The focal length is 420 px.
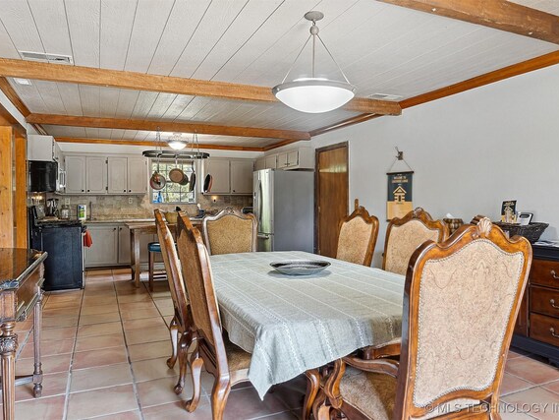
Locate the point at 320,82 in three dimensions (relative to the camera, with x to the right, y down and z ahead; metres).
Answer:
(0.24, -0.73, 2.38)

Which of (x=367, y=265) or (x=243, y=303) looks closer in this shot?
(x=243, y=303)

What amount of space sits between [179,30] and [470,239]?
7.52ft

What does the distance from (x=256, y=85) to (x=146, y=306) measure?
2592 millimetres

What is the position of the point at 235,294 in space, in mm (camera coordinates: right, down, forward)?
(-212, 407, 2010)

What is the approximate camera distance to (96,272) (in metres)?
6.85

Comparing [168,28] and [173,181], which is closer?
[168,28]

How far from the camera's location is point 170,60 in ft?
10.7

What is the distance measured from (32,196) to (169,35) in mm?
4247

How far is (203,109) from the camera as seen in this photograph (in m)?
5.08

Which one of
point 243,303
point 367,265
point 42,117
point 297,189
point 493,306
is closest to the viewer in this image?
point 493,306

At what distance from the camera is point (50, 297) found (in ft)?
16.4

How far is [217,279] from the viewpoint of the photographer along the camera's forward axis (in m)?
2.38

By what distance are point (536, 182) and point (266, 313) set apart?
2.67 metres

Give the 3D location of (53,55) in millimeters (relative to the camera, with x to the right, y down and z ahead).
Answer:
(-1689, -1154, 3157)

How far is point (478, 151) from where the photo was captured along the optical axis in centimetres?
374

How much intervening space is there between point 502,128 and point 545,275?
1.34m

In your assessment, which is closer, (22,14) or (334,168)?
(22,14)

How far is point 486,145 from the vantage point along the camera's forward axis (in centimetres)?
366

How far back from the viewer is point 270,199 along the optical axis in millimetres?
6619

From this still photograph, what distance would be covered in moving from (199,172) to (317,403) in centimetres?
683

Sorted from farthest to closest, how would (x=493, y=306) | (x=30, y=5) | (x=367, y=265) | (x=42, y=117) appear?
(x=42, y=117) → (x=367, y=265) → (x=30, y=5) → (x=493, y=306)

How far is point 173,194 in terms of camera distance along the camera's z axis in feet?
26.8
